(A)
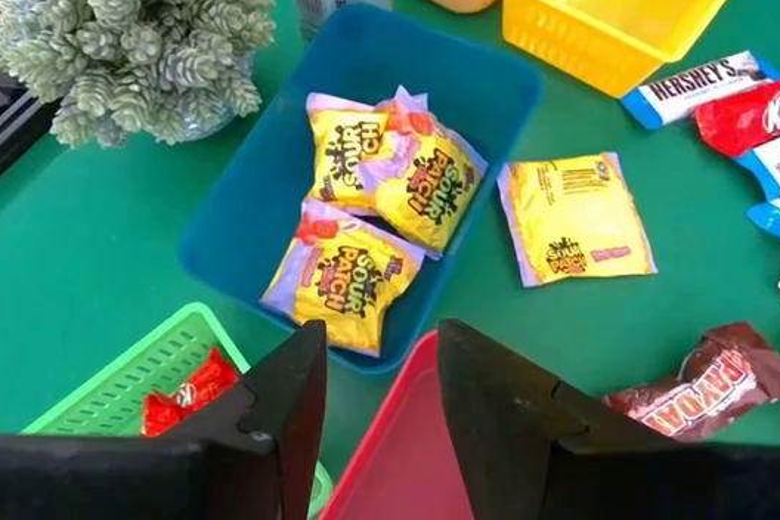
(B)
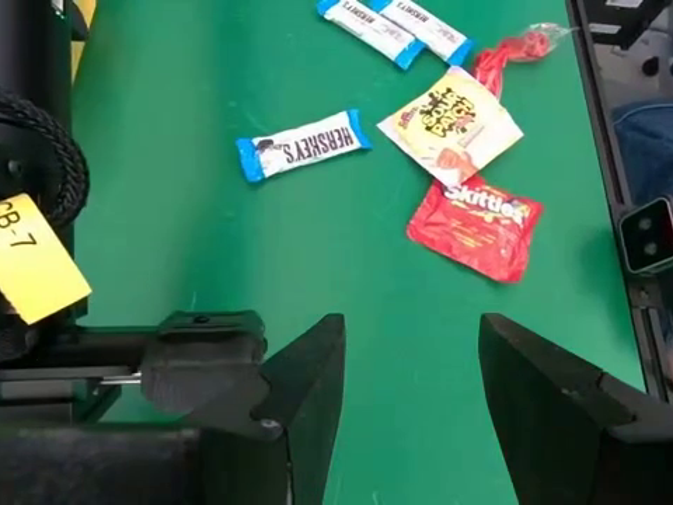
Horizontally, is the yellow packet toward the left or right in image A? right
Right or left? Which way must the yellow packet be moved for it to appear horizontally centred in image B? left
